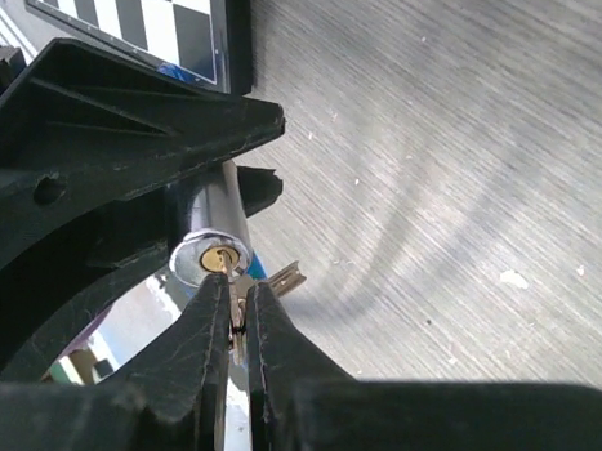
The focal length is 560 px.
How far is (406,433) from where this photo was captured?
3.3 centimetres

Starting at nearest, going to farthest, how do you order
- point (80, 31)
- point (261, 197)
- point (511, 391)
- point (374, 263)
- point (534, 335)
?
point (511, 391) < point (261, 197) < point (534, 335) < point (374, 263) < point (80, 31)

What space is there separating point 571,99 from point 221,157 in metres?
0.110

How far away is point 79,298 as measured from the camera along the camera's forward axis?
17.1cm

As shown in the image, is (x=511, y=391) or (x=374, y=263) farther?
(x=374, y=263)

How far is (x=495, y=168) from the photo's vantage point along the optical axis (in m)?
0.209

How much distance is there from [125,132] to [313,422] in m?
0.153

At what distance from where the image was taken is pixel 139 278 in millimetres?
187

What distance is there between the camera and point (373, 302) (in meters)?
0.298

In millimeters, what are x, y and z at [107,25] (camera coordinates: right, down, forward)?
(-130, -134, 361)

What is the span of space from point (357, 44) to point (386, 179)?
0.060 metres

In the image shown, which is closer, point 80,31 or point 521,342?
point 521,342

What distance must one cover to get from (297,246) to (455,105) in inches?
5.73

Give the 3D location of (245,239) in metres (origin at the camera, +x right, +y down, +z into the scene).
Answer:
(-0.016, 0.004, 0.159)

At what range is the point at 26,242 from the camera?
0.142 meters

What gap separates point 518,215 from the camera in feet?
0.689

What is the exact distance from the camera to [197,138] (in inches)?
6.75

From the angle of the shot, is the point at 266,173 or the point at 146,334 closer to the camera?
the point at 266,173

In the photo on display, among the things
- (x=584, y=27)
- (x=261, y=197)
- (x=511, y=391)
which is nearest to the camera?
(x=511, y=391)

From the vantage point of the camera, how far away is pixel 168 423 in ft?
0.138

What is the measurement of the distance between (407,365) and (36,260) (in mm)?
196

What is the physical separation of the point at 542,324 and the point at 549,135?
0.075 metres

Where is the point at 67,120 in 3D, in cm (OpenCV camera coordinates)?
(-7.3, -3.3, 16.8)
